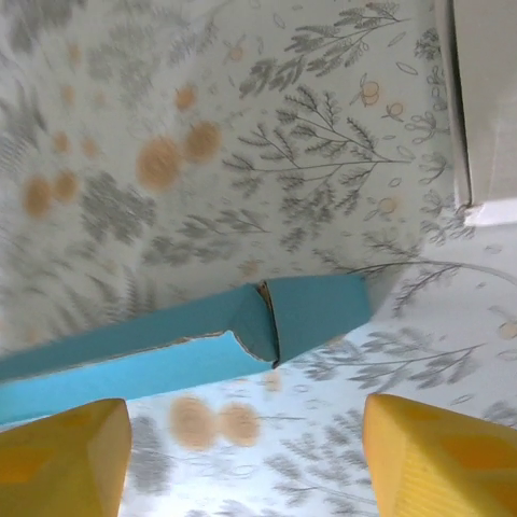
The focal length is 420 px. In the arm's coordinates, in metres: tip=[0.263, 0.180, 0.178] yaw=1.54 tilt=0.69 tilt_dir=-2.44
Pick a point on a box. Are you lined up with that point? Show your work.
Box: at (237, 333)
Where the gripper would land if lowered vertically: (385, 332)
Offset right in the picture ~ -0.013 m
Offset up in the picture ~ 0.016 m
Picture right, in the arm's axes = (cos(yaw), sin(yaw)) = (cos(1.54), sin(1.54)) = (0.031, 1.000)
Picture up, in the arm's axes = (-sin(yaw), cos(yaw)) = (-1.000, 0.031)
Move = offset right * picture right + offset up * picture up = -0.013 * (0.031, 1.000) + 0.016 * (-1.000, 0.031) = (-0.016, -0.013) m
Goal = tip + move = (0.263, 0.180) + (-0.016, -0.013) = (0.247, 0.167) m
Length of the move = sqrt((-0.016)**2 + (-0.013)**2) = 0.021 m
Lined up (within 0.02 m)? 0.021 >= 0.02, so no
